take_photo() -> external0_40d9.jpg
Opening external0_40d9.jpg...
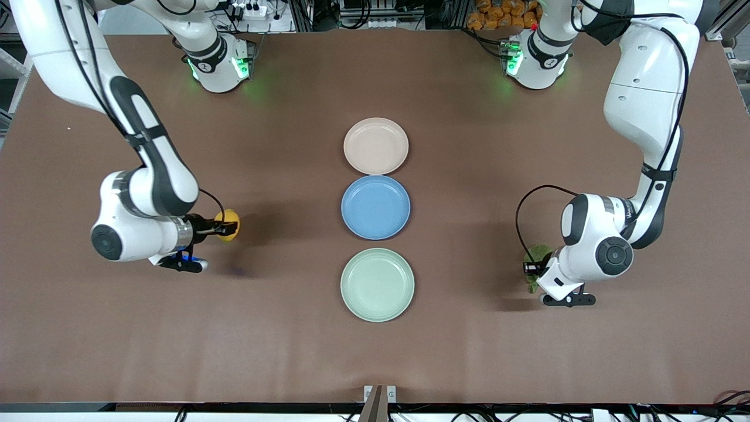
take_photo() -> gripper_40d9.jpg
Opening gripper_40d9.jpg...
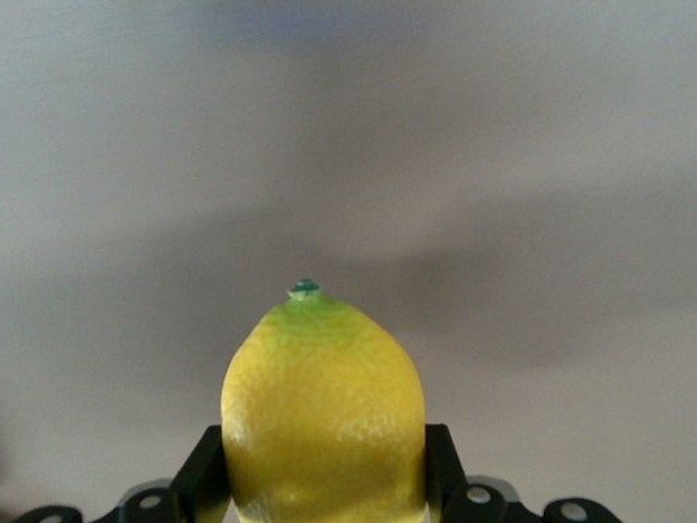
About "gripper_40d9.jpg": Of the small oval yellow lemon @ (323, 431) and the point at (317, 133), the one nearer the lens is the small oval yellow lemon @ (323, 431).
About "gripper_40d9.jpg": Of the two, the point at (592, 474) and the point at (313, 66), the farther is the point at (592, 474).
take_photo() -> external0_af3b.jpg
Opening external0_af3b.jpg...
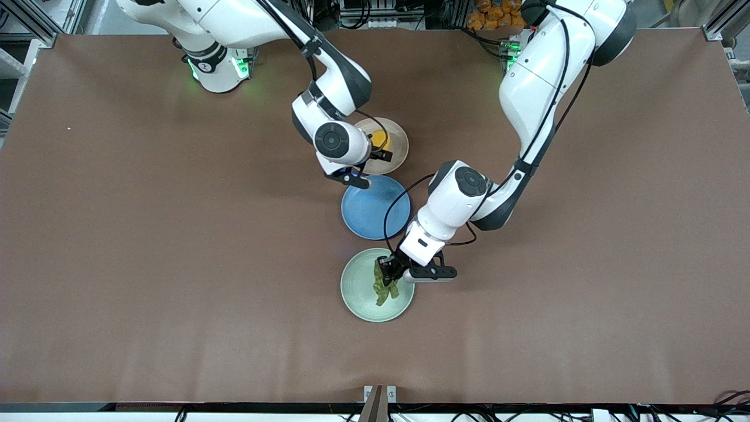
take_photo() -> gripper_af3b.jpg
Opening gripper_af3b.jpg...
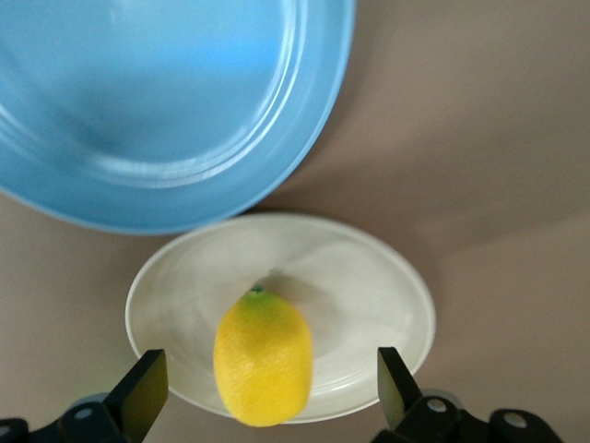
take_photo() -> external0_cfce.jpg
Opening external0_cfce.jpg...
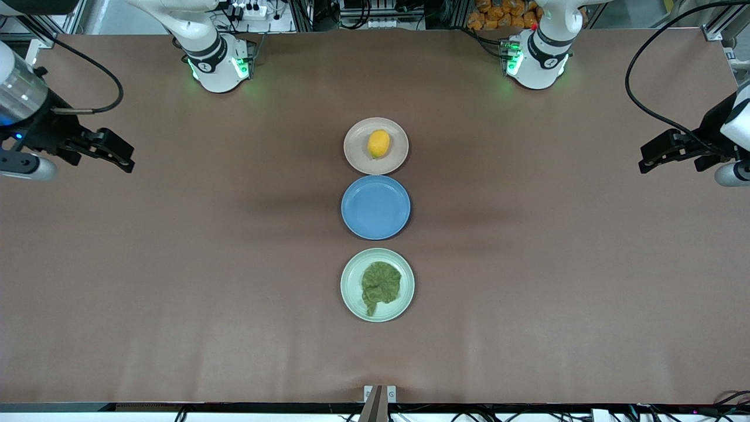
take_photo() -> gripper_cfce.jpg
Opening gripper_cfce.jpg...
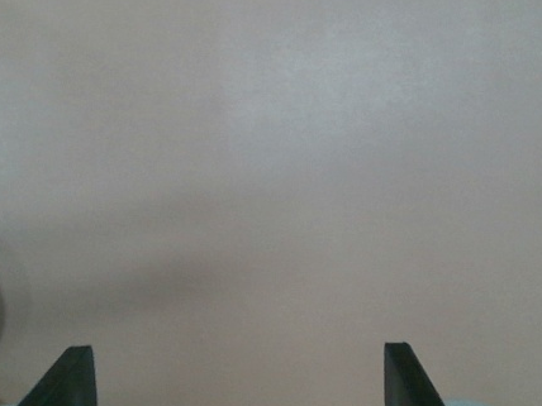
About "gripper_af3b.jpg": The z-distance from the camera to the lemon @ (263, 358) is 19.0 cm.
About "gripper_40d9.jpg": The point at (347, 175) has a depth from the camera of 19.7 cm.
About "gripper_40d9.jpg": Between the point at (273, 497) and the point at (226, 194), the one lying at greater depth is the point at (226, 194).
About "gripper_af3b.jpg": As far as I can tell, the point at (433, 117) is 17.8 cm from the camera.
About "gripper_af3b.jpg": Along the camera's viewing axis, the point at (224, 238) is 19.9 cm out.
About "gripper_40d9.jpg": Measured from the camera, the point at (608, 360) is 21.9 cm away.
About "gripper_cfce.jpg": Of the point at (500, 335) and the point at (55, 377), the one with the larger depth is the point at (500, 335).
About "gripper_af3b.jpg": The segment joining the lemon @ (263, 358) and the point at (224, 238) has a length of 6.8 cm.
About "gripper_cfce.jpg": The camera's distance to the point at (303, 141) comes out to 61.9 cm.
